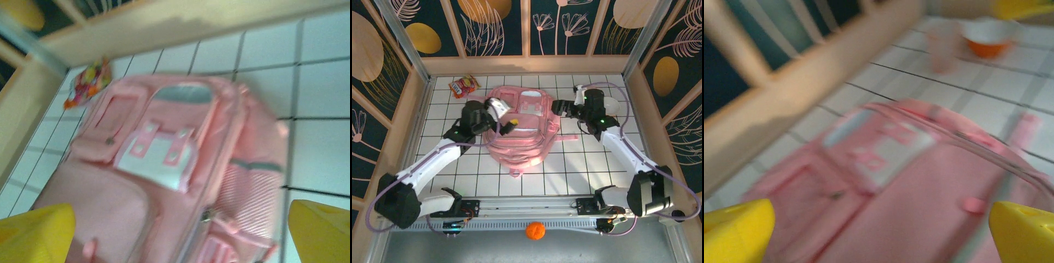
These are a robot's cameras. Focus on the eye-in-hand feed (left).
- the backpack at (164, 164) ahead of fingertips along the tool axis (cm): 15.4
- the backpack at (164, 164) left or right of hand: left
